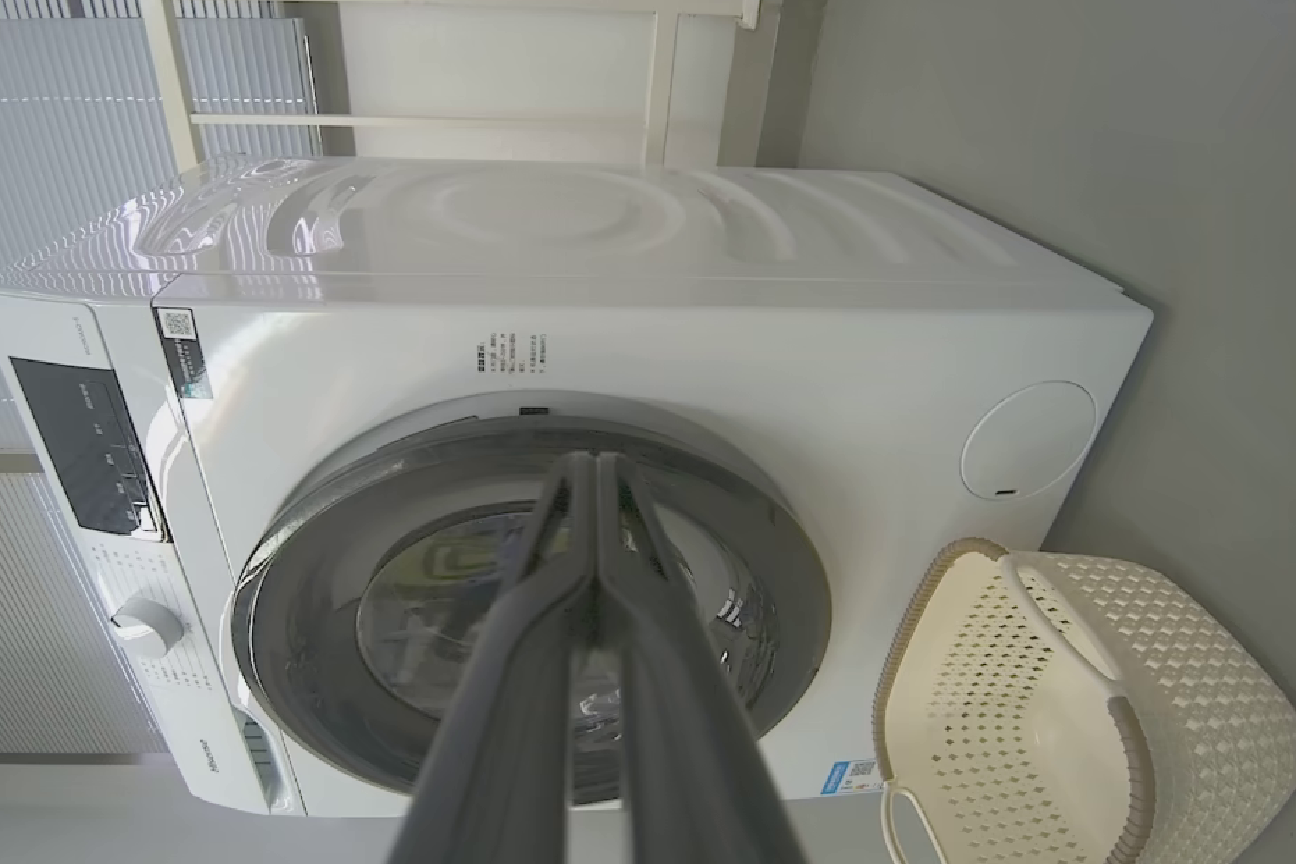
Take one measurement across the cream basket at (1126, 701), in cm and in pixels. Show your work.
Real span: about 28.9 cm
Edge pixels: (876, 701), (1288, 701)
Span in pixels = 1288 - 876 = 412 px
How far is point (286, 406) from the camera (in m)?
0.446
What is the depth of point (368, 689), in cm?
57.4
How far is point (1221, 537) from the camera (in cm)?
42.2
